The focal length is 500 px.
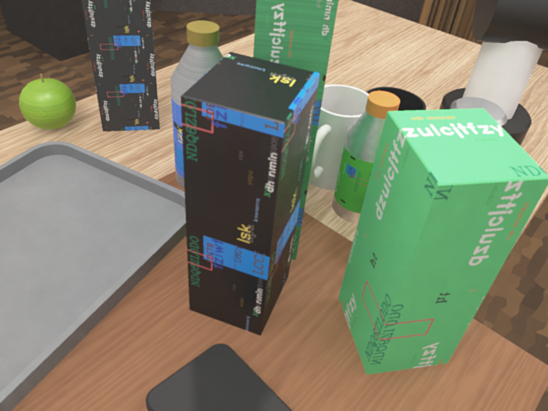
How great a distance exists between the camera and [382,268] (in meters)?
0.357

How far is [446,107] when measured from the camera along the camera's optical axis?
2.247 feet

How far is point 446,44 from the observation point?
0.939m

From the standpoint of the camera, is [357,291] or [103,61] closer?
[357,291]

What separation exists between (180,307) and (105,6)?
1.082 feet

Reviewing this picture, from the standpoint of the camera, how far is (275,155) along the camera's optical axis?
30.2 centimetres

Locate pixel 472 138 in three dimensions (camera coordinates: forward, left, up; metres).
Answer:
(0.314, -0.124, 0.042)

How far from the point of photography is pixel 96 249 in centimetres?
47.5

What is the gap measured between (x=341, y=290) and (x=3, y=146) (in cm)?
42.8

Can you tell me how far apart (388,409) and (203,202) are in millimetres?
210

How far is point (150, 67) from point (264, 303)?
0.336 metres

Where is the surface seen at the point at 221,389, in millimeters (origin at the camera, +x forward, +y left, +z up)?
(374, 39, -137)

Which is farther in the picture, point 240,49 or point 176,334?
point 240,49

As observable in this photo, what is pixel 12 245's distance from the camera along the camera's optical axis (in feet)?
1.542

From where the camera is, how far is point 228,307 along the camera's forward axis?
41.2cm

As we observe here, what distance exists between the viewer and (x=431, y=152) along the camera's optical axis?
0.298 m

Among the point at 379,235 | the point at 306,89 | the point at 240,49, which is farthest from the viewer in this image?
the point at 240,49
